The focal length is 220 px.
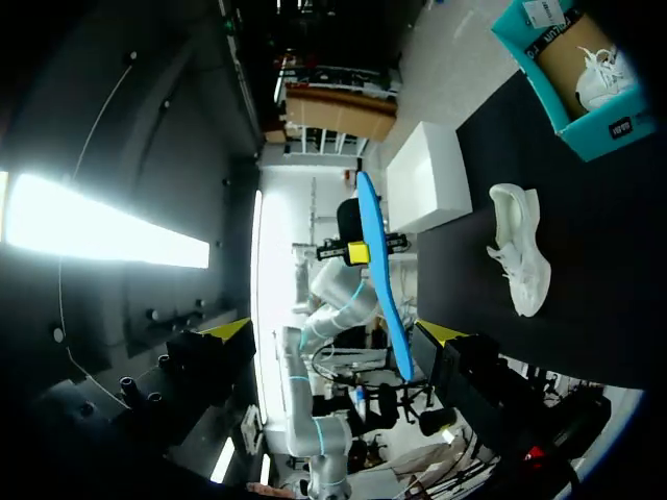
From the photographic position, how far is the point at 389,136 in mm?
3311

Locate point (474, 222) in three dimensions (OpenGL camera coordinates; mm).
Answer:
(425, 68, -567)

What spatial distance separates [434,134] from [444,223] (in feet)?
1.052

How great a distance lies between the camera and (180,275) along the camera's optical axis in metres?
2.885

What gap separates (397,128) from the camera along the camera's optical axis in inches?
115.20

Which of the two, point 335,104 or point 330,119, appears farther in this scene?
point 330,119

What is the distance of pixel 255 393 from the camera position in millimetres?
4170

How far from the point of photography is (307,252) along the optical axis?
1.845 m

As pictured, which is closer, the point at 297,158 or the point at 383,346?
the point at 383,346

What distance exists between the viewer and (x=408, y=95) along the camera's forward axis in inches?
95.41

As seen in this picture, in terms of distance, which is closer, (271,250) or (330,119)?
(330,119)

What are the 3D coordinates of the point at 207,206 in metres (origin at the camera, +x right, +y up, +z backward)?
(-2.476, 0.751, -3.796)

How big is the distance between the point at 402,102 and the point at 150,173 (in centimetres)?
360.5

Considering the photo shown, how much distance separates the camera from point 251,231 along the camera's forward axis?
472.6 cm

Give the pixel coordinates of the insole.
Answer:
[380, 285]

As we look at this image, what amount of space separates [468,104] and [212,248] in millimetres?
4725

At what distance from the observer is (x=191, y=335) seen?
0.069m

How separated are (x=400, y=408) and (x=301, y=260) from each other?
2209mm

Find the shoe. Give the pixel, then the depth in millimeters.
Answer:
(519, 256), 306 millimeters

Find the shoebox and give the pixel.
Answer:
(615, 124)
